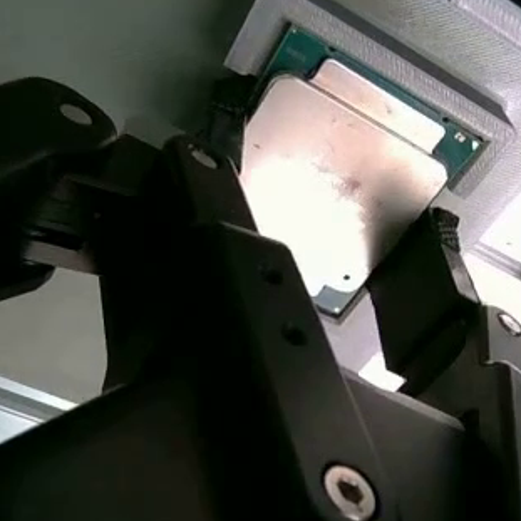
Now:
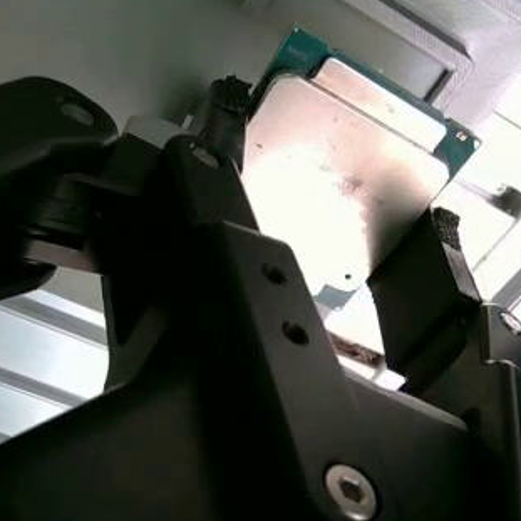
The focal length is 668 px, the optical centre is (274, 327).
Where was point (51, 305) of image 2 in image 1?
[8, 390]
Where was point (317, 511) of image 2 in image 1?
on the gripper
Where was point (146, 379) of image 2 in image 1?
on the gripper
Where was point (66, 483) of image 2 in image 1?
on the gripper
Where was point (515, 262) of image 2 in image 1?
out of view
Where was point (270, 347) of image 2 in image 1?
on the gripper
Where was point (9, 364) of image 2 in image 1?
out of view
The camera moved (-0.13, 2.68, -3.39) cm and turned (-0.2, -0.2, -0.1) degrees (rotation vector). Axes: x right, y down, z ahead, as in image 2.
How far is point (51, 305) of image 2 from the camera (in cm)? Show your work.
Match in image 1: (8, 390)
Lens distortion: small
Corrected for the turn = (8, 390) rotated by (0.2, 0.2, 0.1) degrees = (11, 387)
Disparity in y = 387 - 305 = 82 px
Pixels from centre = 387 - 327 = 60 px
Depth = (focal length * move down - pixels from centre * move ahead) / disparity = (668 * 2.68 - 60 * (-3.39)) / 82 = (1790.24 - (-203.4)) / 82 = 1993.64 / 82 = 24.3 cm
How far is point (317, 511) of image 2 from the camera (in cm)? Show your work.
Match in image 1: it moves with the camera, so can't triangulate
Estimated depth ≈ 6.4 cm
